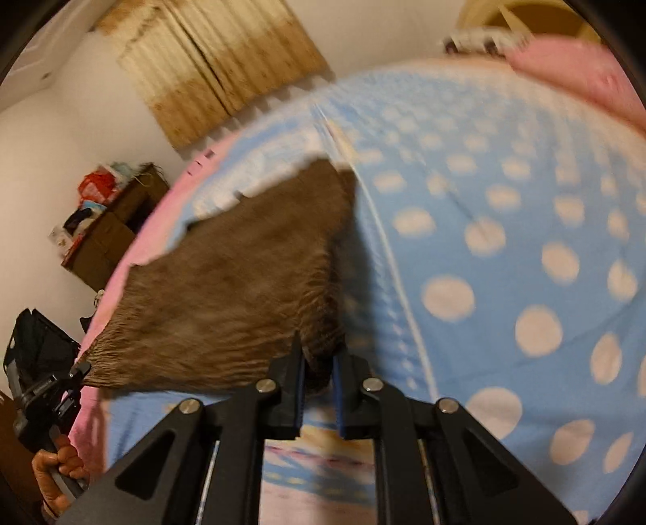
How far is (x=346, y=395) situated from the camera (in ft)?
0.24

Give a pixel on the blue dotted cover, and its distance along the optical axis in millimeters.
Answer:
(504,242), 126 millimeters

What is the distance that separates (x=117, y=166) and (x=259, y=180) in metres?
2.36

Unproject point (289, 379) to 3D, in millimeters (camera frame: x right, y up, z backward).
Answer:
(-9, -37, -83)

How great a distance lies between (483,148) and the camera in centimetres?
19.1

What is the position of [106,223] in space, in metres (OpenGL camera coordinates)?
(-1.440, 0.358, -1.224)

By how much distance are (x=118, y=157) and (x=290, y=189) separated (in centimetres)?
258.4

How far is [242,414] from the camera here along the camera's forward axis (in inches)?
2.44

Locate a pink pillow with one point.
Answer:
(585, 76)

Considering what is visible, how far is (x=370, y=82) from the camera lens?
62.9 centimetres

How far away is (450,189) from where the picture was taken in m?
0.18

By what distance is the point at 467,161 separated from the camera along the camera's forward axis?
190mm

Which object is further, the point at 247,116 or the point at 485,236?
the point at 247,116

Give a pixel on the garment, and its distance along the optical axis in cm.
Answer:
(242,290), 18.8 cm

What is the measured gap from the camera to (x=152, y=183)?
174.9 cm

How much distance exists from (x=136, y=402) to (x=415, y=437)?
26.6 cm

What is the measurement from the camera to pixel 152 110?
1415 millimetres

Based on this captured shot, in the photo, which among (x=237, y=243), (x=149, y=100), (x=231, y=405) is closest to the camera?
(x=231, y=405)

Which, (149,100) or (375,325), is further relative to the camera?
(149,100)

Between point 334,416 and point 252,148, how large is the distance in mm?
645
